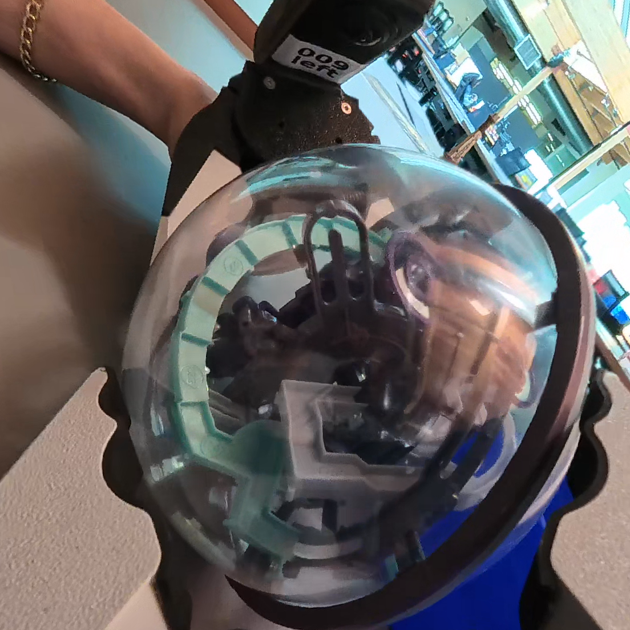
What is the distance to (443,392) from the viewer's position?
0.107 m

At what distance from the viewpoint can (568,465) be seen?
10.6cm

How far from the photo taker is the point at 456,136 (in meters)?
4.261

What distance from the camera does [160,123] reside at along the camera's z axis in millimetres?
308

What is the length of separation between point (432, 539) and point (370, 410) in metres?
0.034

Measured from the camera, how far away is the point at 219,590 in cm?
17.2

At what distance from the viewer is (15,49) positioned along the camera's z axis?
293mm

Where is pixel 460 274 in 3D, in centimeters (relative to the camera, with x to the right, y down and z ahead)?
(3.8, -0.9, 11.8)

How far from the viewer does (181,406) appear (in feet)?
0.406

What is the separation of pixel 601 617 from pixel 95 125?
13.67 inches

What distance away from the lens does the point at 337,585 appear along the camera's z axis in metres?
0.105

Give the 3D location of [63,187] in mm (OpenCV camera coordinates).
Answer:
(-127, -60, 263)

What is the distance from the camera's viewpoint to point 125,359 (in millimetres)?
141

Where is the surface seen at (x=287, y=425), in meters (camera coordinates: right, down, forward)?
(-0.007, 0.029, 0.114)
